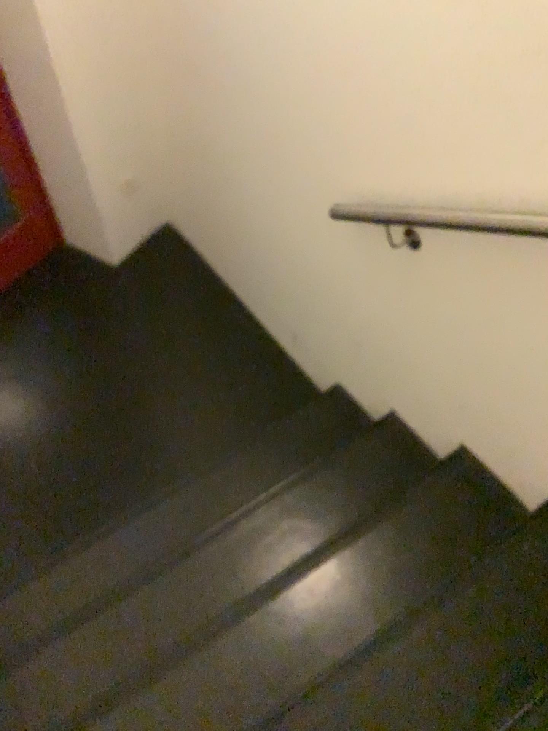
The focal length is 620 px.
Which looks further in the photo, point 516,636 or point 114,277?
point 114,277

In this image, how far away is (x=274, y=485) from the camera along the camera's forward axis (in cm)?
192

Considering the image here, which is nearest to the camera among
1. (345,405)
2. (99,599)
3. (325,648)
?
(325,648)

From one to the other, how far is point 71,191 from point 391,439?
1.75 meters

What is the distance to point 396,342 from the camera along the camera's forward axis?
1839mm

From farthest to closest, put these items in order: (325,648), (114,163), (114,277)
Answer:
(114,277)
(114,163)
(325,648)

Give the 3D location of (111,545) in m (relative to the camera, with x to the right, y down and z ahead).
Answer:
(-0.52, 0.60, 1.98)

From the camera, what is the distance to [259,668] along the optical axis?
145cm

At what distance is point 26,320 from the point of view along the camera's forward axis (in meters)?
2.76

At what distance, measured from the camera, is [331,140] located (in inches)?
63.0

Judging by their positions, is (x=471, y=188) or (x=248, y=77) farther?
(x=248, y=77)

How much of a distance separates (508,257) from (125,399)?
1672 mm

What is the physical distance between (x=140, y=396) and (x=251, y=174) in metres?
1.00

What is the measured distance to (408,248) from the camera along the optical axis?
5.10ft

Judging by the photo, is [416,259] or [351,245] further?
[351,245]

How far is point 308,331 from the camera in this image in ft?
7.65

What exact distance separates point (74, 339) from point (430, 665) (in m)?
1.97

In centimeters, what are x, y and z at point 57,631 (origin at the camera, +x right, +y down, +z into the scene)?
(-60, 76, 171)

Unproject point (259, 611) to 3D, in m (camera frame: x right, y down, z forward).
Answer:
(-0.03, 0.62, 1.52)

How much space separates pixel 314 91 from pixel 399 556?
121 centimetres

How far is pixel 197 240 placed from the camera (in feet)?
9.57

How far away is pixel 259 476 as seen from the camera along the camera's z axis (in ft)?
6.76

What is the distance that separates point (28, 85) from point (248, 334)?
1.27 metres
